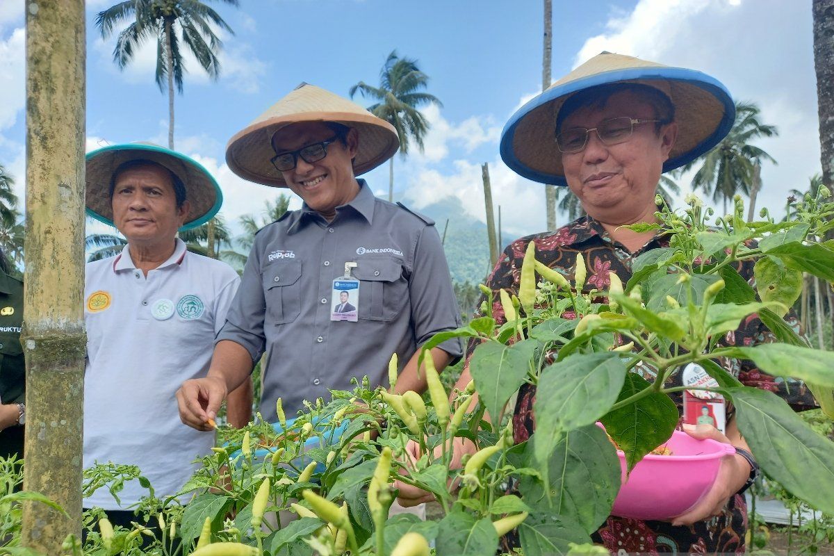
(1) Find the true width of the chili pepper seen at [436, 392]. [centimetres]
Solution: 1.4 cm
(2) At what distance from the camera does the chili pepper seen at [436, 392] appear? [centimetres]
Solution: 65.7 cm
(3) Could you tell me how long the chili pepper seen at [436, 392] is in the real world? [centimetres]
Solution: 6.3 cm
